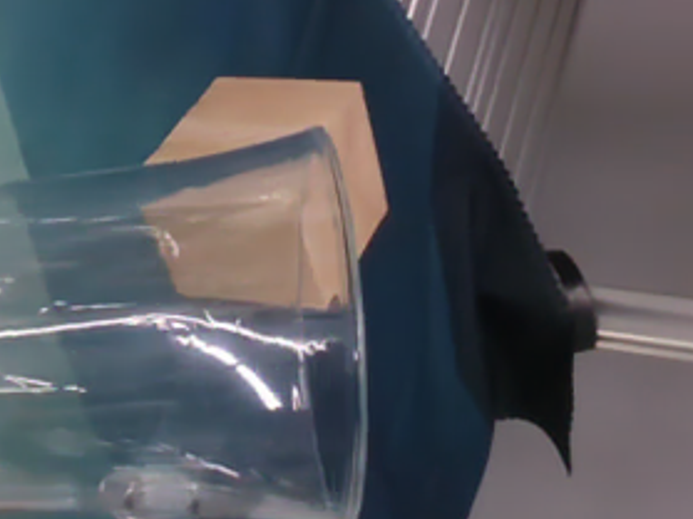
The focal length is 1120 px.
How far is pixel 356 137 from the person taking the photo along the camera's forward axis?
406 mm

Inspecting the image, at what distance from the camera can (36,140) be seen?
0.341m

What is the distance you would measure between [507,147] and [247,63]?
355 millimetres

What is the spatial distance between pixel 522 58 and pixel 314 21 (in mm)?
313

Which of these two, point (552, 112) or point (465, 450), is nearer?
point (465, 450)

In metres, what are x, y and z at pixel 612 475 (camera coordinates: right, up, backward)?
(0.203, -0.167, -0.916)

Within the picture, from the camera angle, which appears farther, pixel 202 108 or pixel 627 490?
pixel 627 490

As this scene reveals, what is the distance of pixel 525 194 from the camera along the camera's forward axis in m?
0.827

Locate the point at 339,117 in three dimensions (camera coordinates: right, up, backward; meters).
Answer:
(-0.003, 0.049, -0.394)

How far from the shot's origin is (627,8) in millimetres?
1046

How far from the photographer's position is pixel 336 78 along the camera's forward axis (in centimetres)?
52.4

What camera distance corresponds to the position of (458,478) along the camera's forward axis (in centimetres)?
73.7

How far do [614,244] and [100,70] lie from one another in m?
0.670

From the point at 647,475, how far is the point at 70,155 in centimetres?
66.6

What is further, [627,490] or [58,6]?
[627,490]

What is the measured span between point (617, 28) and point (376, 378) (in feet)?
1.826

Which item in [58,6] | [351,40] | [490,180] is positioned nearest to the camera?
[58,6]

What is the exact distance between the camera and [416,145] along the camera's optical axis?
615mm

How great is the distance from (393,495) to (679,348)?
18.7 centimetres

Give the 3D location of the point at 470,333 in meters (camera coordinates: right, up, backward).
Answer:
(0.075, -0.045, -0.707)

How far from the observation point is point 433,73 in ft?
2.031

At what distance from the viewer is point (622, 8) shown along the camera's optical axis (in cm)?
104.8

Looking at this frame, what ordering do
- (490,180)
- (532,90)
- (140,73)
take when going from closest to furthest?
(140,73)
(490,180)
(532,90)
